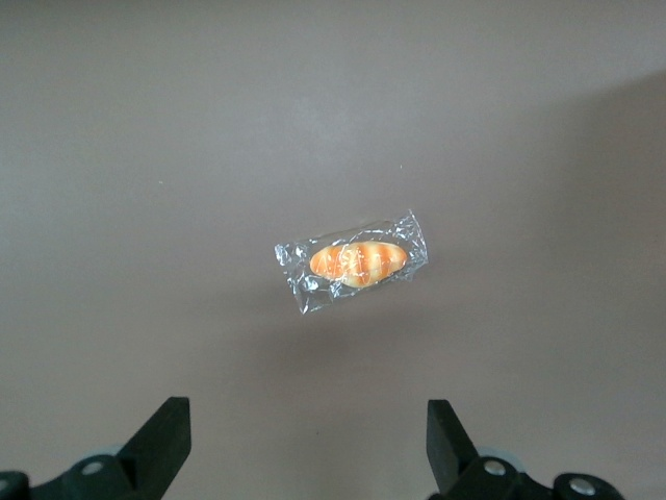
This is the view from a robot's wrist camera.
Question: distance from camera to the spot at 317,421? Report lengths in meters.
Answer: about 0.607m

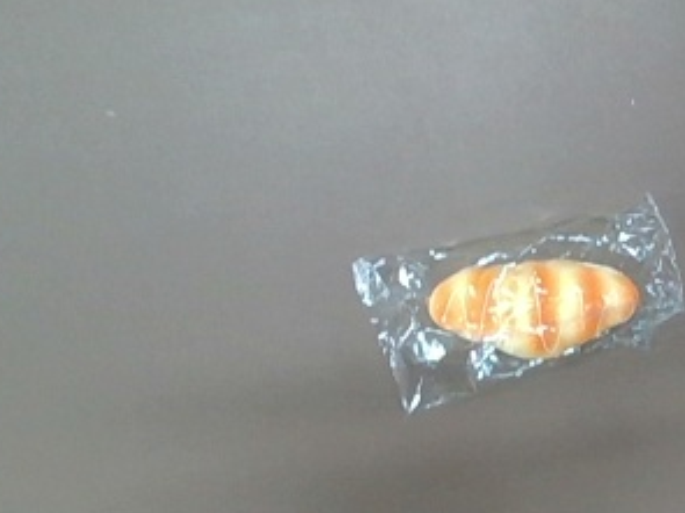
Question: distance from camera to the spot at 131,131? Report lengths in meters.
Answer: about 0.593m

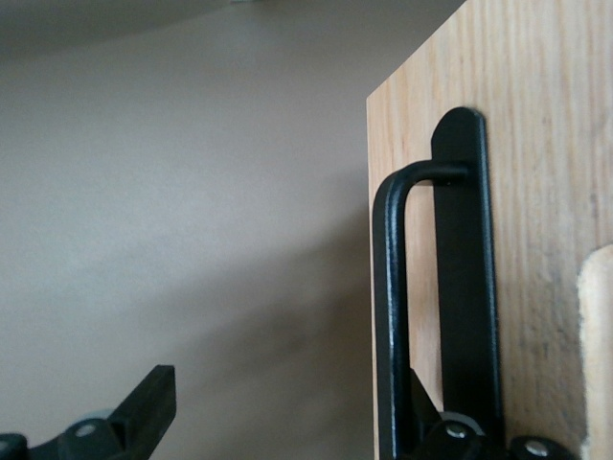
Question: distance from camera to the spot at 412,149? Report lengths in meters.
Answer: about 0.178m

